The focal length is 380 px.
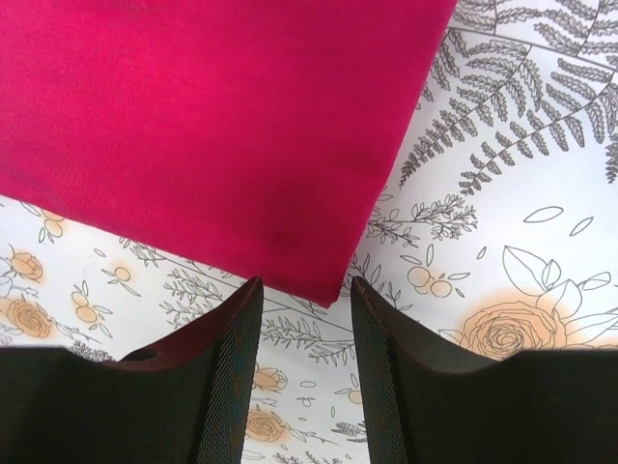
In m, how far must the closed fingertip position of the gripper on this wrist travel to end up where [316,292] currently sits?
0.01

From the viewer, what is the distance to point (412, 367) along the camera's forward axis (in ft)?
0.21

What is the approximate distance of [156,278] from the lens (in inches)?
7.20

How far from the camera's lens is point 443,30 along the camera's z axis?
10.8 cm

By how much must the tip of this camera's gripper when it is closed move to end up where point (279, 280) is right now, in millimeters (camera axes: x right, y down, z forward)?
(-11, 0, 11)

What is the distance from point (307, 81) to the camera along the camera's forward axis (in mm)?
122

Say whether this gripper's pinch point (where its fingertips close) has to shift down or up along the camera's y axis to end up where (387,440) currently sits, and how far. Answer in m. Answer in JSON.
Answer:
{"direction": "down", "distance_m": 0.022}

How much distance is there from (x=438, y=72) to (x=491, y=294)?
0.09 meters

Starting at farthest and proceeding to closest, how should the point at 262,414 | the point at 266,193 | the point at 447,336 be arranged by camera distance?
the point at 262,414, the point at 447,336, the point at 266,193

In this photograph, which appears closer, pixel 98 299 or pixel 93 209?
pixel 93 209

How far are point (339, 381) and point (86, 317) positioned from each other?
14.1 centimetres

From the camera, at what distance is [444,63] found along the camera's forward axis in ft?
0.39

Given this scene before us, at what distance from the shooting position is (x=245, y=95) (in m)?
0.13

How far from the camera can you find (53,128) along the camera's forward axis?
0.15 m

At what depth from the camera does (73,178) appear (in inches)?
6.09

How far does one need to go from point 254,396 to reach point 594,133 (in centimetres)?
19.1

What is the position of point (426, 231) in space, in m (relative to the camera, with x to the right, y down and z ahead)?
(0.044, -0.002, 0.144)

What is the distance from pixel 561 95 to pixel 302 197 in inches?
3.51

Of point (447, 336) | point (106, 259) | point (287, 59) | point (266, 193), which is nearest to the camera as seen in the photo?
point (287, 59)

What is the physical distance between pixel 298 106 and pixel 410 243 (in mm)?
66

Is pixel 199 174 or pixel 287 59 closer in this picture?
pixel 287 59

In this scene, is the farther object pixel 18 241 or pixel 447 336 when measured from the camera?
pixel 18 241

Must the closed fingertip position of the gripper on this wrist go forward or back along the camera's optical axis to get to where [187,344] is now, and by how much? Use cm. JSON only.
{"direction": "back", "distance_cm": 6.8}

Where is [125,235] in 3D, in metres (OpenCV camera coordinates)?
(-0.081, 0.000, 0.165)

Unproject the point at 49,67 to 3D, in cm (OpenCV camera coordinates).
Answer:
(-9.4, -6.1, 13.5)

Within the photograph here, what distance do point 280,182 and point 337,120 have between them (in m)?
0.03

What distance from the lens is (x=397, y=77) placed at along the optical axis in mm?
117
